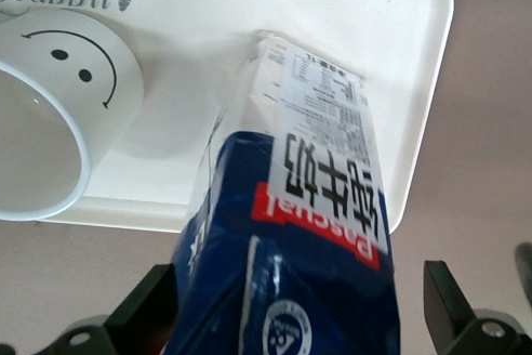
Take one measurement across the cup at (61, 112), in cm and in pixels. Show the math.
Actual size ≈ 11.3 cm
Edges: (61, 10), (61, 210)
Size in the image = 210 − 10 = 200 px
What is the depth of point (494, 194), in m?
0.323
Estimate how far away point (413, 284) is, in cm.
37.1
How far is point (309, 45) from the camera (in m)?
0.263
